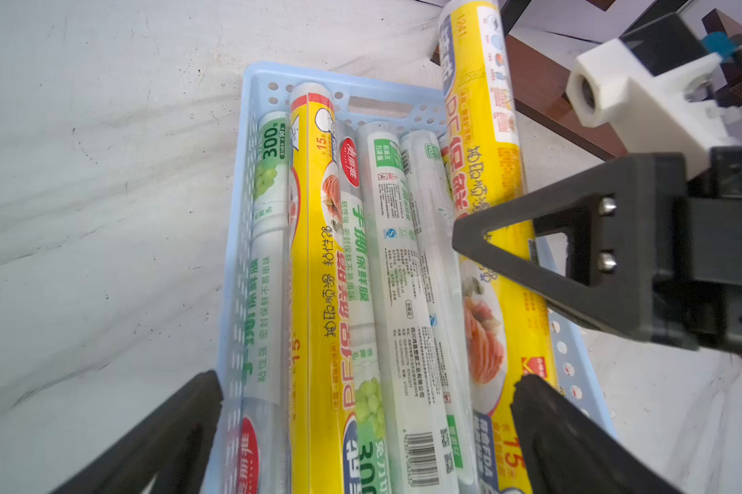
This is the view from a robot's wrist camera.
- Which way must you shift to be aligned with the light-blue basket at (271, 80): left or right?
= left
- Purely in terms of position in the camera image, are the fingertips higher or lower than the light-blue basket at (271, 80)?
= lower
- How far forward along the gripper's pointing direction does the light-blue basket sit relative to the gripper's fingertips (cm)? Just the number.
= 22.8
